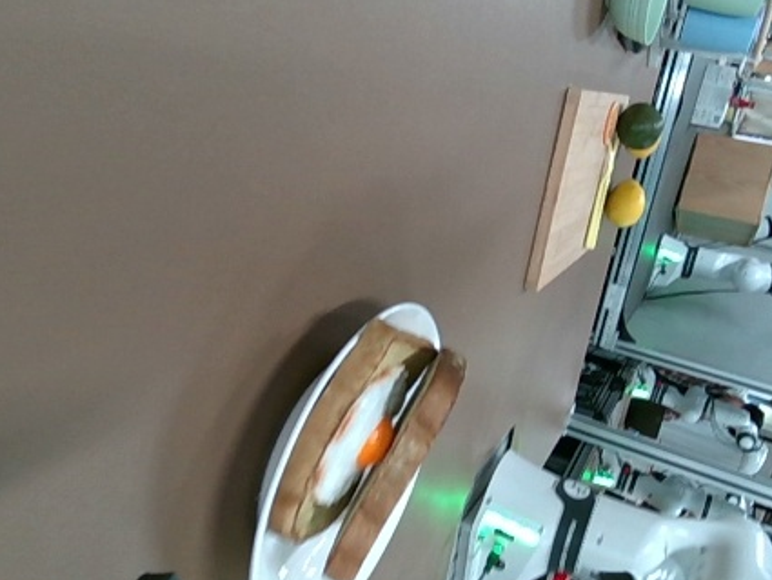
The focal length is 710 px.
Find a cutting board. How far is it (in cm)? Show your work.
Pixel: (580, 148)
Edges: (551, 281), (599, 91)
Apparent size = √((599 - 551)² + (281 - 91)²) = 196 px
Physical size ≈ 24.6 cm
Distance = focal length · physical size / apparent size = 710 · 24.6 / 196 = 89.1 cm
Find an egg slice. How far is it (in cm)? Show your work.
Pixel: (362, 440)
Edges: (323, 504), (404, 370)
Apparent size = √((404 - 323)² + (504 - 370)²) = 157 px
Physical size ≈ 8.9 cm
Distance = focal length · physical size / apparent size = 710 · 8.9 / 157 = 40.2 cm
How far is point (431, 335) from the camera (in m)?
0.483
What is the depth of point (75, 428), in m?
0.254
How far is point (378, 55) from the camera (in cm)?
38.0
